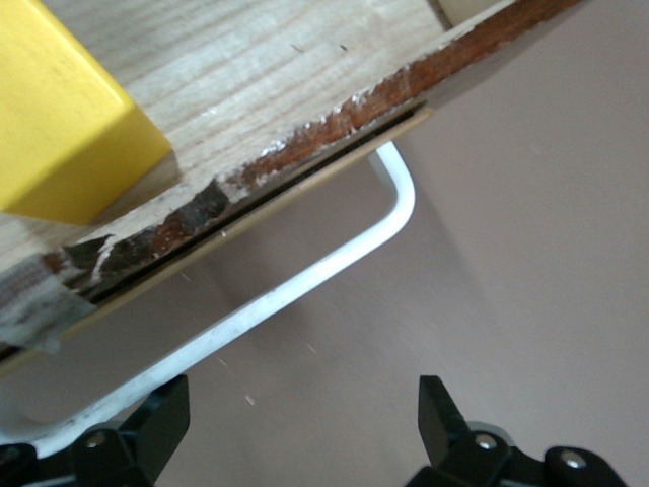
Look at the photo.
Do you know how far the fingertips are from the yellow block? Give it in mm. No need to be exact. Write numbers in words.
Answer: One hundred twenty-two millimetres.
